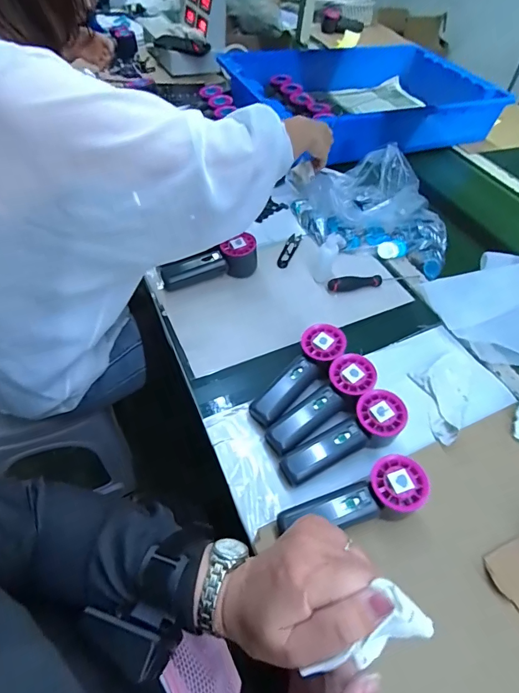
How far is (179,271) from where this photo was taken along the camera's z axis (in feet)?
2.028

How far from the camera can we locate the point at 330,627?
23.0 centimetres

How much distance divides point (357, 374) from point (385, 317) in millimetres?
181

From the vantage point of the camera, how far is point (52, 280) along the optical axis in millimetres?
529

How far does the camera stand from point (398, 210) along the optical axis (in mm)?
742

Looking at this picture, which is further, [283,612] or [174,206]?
[174,206]

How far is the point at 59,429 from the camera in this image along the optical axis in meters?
0.787

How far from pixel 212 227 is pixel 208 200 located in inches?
1.75

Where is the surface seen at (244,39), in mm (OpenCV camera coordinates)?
(-49, -1005, 1308)

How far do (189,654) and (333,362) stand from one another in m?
0.334

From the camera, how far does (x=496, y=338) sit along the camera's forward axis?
596mm

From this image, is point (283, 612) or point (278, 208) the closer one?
point (283, 612)

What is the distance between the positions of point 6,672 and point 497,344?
0.638 meters

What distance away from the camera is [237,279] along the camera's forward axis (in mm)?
650

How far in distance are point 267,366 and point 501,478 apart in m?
0.319

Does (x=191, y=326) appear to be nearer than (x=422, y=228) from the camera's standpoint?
Yes

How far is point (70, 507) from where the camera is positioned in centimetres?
33.4

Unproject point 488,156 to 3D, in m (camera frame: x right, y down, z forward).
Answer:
(0.592, -0.493, 1.040)

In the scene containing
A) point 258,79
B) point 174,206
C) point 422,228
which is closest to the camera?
point 174,206

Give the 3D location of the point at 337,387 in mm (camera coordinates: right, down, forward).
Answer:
(95, 50, 491)

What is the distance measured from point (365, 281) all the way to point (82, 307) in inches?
17.44

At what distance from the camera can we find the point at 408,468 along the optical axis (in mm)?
423

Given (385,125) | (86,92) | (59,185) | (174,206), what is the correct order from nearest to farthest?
(86,92)
(59,185)
(174,206)
(385,125)
